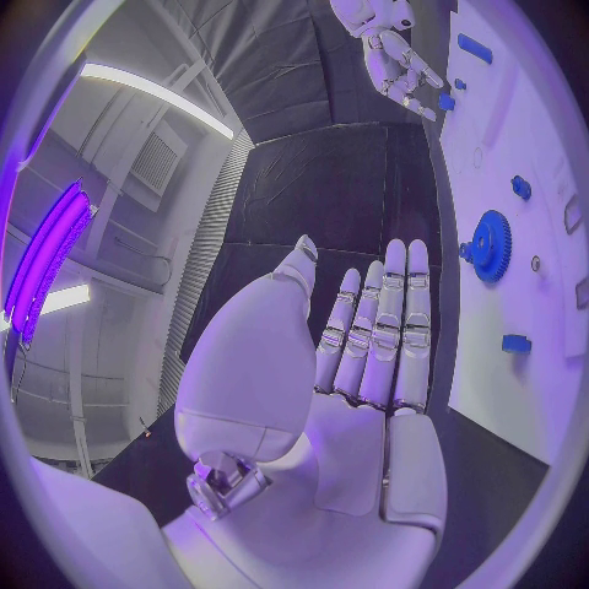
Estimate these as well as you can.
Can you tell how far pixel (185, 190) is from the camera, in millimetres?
1315 mm
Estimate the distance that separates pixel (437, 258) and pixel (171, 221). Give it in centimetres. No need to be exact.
199 cm
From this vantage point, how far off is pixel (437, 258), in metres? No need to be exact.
0.53 m
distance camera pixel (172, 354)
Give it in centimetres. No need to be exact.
106 cm
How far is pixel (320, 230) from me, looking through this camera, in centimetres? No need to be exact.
76 cm
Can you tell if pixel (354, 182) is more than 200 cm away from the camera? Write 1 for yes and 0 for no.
0
